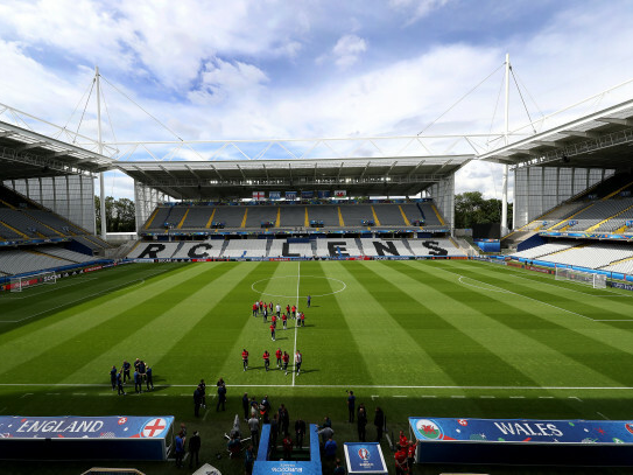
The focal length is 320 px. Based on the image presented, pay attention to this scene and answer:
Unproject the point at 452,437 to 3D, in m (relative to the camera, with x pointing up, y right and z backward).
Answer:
(-5.38, 3.66, -8.83)

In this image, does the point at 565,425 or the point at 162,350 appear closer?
the point at 565,425

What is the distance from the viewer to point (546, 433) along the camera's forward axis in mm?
9048

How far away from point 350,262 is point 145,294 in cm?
3052

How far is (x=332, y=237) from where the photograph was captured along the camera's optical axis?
6222 cm

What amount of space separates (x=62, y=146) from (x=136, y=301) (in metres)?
25.7

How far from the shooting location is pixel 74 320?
20.0 meters

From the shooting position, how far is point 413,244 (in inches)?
2311

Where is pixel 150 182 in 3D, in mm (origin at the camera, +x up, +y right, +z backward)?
(10759, -32607, -60707)

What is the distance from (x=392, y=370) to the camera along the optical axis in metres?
14.1

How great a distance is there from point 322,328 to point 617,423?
1267cm

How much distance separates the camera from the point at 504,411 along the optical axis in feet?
36.8

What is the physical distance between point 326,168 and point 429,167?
1826 cm

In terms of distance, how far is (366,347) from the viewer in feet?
54.1

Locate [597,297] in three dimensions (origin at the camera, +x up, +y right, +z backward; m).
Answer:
(-4.74, 22.30, -26.76)

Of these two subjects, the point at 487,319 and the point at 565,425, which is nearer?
the point at 565,425

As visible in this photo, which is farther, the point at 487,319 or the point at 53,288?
the point at 53,288

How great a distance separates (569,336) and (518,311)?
15.5ft

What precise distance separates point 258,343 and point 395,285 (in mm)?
18021

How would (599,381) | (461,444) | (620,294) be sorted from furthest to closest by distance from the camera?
(620,294) → (599,381) → (461,444)

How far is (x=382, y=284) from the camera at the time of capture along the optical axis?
31860 millimetres

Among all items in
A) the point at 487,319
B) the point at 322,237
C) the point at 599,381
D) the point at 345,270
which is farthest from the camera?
the point at 322,237

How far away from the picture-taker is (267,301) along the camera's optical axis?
25045 millimetres
